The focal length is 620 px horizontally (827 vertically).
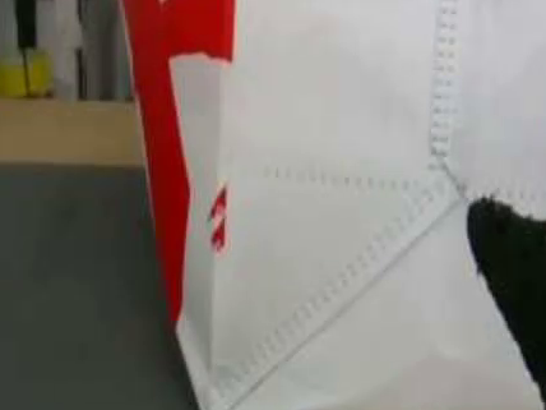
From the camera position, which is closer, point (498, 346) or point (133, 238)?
point (498, 346)

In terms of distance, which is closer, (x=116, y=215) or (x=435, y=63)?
(x=435, y=63)

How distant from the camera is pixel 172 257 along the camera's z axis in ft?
1.020

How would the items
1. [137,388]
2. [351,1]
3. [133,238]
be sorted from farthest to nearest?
1. [133,238]
2. [137,388]
3. [351,1]

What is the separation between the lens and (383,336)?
296mm

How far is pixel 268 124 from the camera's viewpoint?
10.66 inches

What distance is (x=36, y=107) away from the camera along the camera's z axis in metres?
0.792

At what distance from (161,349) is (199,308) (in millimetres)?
85

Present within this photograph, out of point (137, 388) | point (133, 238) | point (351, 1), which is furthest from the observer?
point (133, 238)

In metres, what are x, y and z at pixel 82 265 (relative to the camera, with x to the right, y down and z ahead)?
(-0.142, 0.034, 0.444)

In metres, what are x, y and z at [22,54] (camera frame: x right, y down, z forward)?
(-0.445, -0.202, 1.042)

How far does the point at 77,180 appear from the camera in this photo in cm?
57.8

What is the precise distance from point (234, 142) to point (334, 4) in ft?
0.195

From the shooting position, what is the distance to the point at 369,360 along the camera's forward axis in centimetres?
29.8

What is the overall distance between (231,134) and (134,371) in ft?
0.447

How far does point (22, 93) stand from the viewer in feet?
3.411

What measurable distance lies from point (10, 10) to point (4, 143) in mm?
758

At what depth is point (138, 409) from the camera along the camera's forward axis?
0.322 m

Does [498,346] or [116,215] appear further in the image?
[116,215]

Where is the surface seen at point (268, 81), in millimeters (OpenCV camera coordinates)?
(-3, -39, 267)

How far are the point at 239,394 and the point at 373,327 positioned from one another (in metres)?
0.066

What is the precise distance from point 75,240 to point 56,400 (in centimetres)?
17.2

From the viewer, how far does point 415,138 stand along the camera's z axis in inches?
10.97
